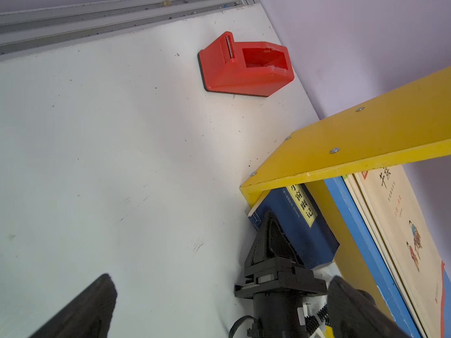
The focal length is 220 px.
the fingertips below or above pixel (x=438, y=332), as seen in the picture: above
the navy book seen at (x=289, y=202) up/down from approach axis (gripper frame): 5.3 in down
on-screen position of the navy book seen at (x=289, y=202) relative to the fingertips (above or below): above
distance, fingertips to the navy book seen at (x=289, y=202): 11.5 in
